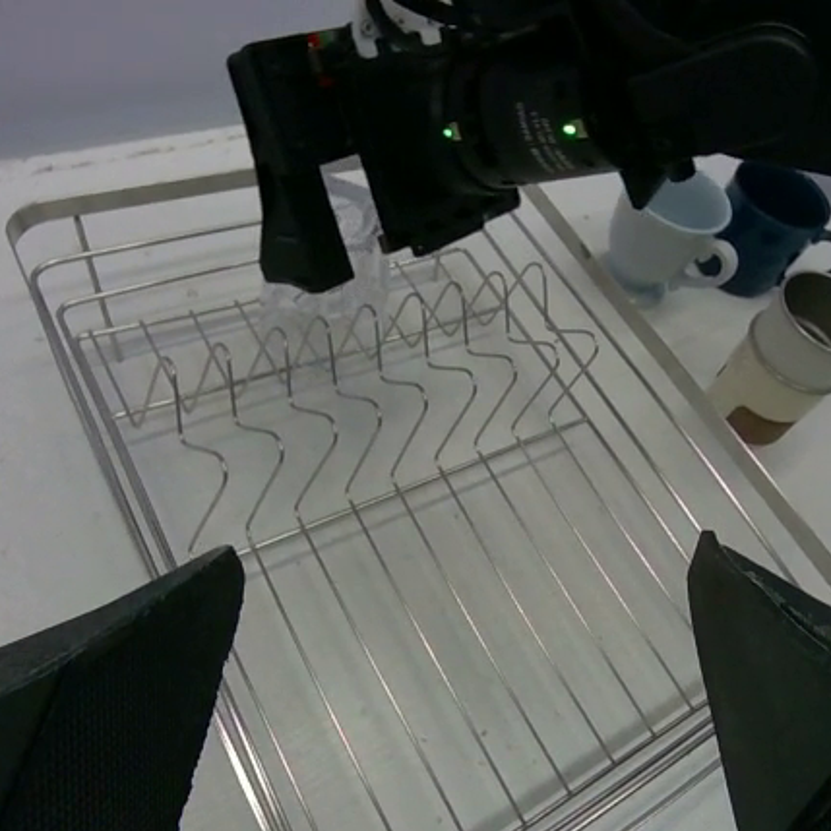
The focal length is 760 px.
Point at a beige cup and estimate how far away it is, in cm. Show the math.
Pixel: (806, 343)
Endpoints: (755, 318), (827, 394)
Apparent size = √((827 - 755)² + (394 - 318)²) = 105 px
Actual size ≈ 7.2 cm
Distance from the camera = focal length × actual size / apparent size = 760 × 7.2 / 105 = 52.1 cm
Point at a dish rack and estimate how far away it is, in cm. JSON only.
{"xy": [461, 479], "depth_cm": 49.7}
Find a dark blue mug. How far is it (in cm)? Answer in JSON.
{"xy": [779, 208], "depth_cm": 66.1}
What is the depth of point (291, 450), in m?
0.475
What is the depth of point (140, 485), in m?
0.424
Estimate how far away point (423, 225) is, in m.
0.350
